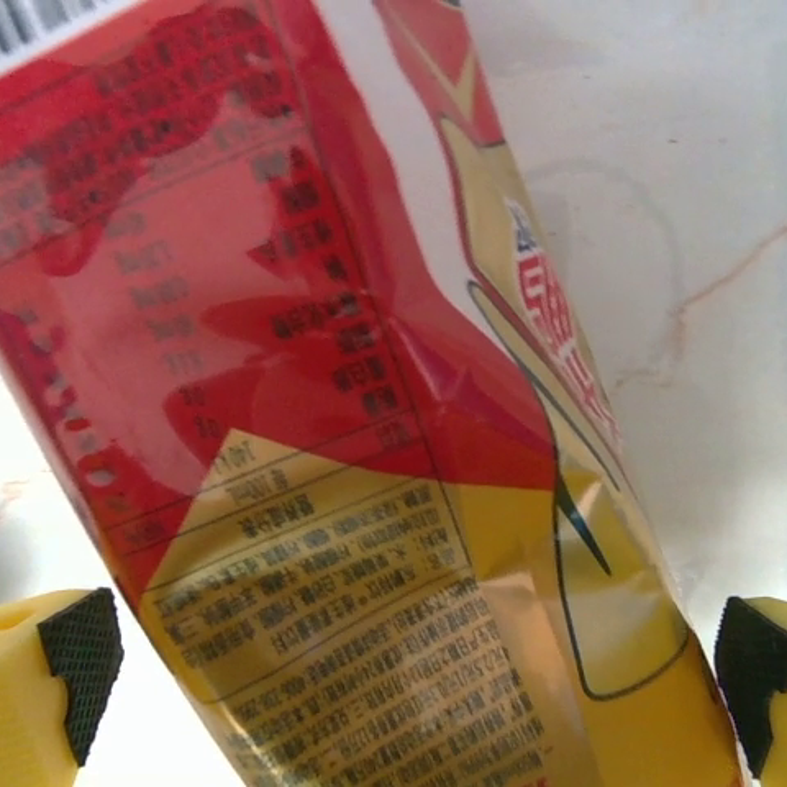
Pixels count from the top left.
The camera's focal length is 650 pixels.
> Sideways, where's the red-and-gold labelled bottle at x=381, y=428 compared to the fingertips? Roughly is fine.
4mm to the left
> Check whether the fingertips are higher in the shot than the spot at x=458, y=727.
yes
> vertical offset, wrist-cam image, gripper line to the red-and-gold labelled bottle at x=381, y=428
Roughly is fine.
40mm up
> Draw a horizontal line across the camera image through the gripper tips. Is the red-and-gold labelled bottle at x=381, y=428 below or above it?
above
